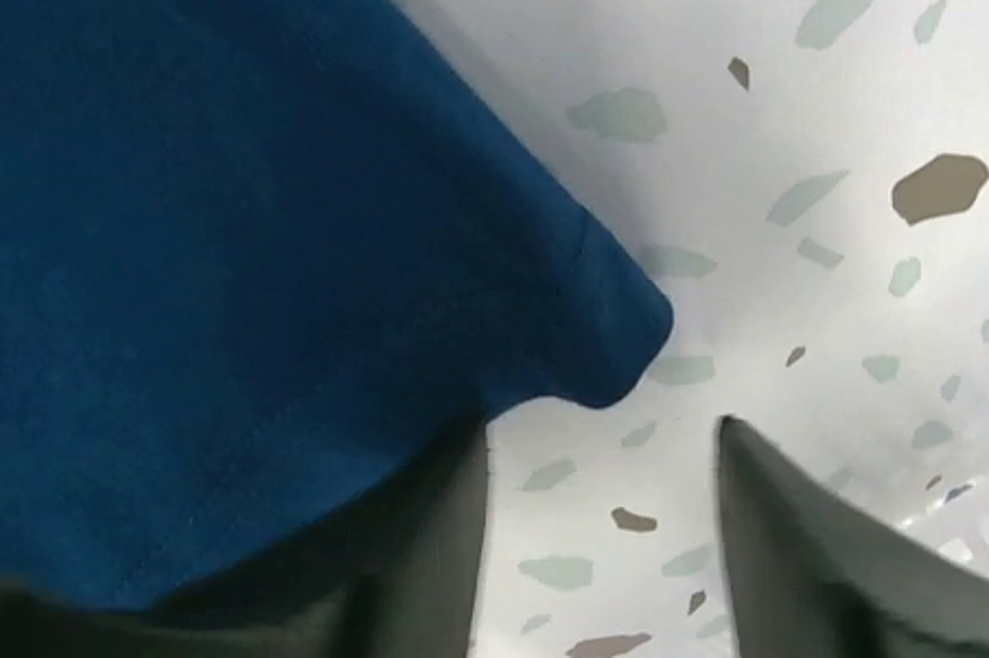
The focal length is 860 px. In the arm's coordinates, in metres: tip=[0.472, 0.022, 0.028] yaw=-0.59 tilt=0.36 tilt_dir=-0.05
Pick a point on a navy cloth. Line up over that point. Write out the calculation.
Navy cloth: at (219, 243)
Spot straight below the gripper: (588, 403)
Gap right in the image: about -0.051 m
Gap up in the image: about 0.042 m
Image right, in the arm's axes = (cos(yaw), sin(yaw)) = (cos(-0.59), sin(-0.59)) = (0.831, -0.556)
Image up, in the arm's axes = (-sin(yaw), cos(yaw)) = (0.556, 0.831)
Move = gap right * image right + gap up * image up = -0.051 * (0.831, -0.556) + 0.042 * (0.556, 0.831) = (-0.019, 0.063) m
Goal = tip + move = (0.472, 0.022) + (-0.019, 0.063) = (0.453, 0.085) m
Length of the move = sqrt((-0.019)^2 + 0.063^2) = 0.066 m
Already lined up (within 0.02 m)? 0.066 >= 0.02, so no
